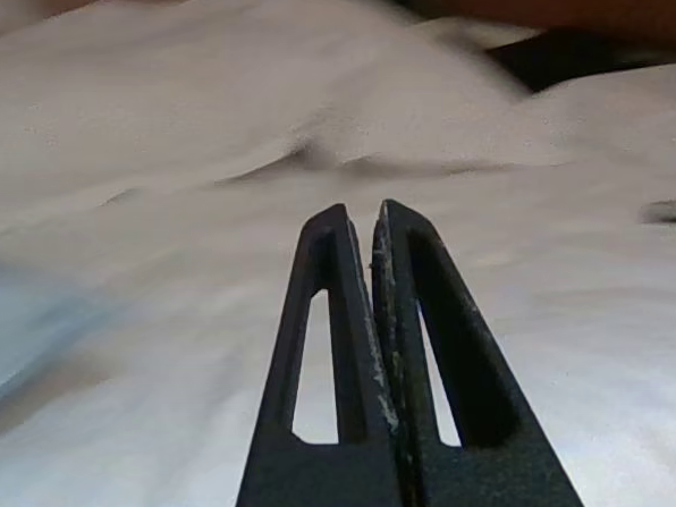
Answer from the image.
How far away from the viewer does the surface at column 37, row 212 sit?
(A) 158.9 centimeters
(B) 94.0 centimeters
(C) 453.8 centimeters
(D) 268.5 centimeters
B

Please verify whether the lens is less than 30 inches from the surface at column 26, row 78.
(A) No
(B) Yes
A

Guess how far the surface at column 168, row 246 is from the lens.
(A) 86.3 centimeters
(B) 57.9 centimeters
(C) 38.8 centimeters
A

